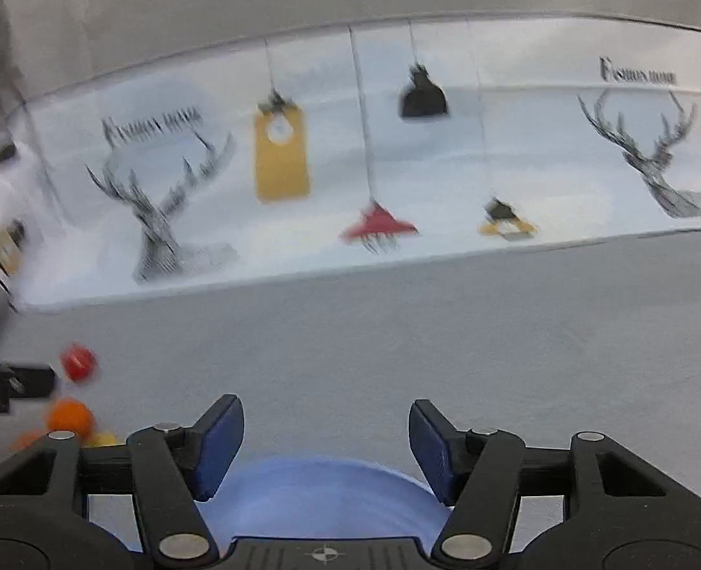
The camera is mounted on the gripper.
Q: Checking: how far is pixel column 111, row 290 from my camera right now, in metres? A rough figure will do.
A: Estimated at 0.50 m.
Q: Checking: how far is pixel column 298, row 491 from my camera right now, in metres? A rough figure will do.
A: Estimated at 0.27 m.
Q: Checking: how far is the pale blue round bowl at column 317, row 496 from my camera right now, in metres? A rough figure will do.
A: Estimated at 0.27 m.
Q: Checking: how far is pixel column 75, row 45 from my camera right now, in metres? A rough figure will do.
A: Estimated at 0.48 m.
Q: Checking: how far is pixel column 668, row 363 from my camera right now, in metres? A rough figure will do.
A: Estimated at 0.31 m.
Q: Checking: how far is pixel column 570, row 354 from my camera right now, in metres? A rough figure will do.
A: Estimated at 0.34 m.
